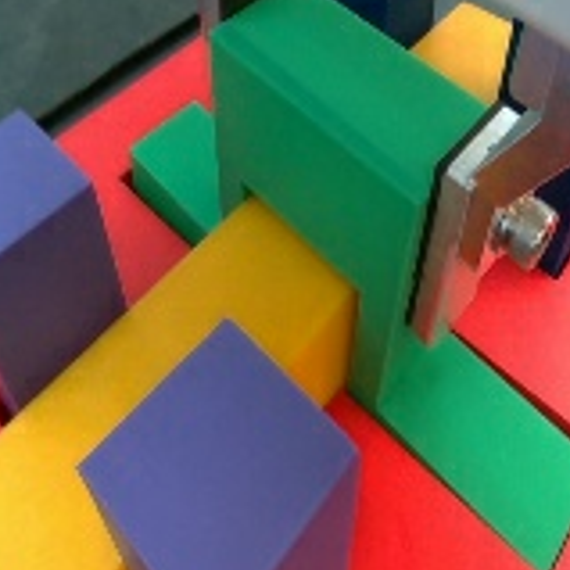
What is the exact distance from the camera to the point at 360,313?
0.136 meters

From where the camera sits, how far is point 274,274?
0.140 metres

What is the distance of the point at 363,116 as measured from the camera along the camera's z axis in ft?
0.385

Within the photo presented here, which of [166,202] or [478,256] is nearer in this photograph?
[478,256]

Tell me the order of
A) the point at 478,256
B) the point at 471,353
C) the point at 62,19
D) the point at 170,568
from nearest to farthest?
the point at 170,568, the point at 478,256, the point at 471,353, the point at 62,19

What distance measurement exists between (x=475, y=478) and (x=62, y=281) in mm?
103

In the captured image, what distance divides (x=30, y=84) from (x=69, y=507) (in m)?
0.246

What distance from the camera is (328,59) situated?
128 mm

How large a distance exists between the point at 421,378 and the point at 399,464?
20 mm

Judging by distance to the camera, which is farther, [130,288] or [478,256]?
[130,288]

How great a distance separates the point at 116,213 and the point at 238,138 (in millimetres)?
68

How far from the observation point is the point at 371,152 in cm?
11.3

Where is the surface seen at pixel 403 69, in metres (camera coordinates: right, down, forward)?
(0.027, -0.036, 0.127)

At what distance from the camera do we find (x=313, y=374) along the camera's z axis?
137 mm

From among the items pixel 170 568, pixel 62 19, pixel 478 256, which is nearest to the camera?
pixel 170 568

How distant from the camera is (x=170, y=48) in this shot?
0.354 metres

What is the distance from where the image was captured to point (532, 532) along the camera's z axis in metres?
0.132

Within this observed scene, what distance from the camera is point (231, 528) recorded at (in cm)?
7.7

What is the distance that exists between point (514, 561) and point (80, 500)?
0.098 m

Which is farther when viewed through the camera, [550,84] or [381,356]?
[381,356]

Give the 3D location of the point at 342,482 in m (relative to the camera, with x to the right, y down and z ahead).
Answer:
(0.009, 0.022, 0.082)

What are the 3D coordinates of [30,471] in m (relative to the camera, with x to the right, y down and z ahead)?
(-0.052, 0.029, 0.115)

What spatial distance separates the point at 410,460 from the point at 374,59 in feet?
0.245
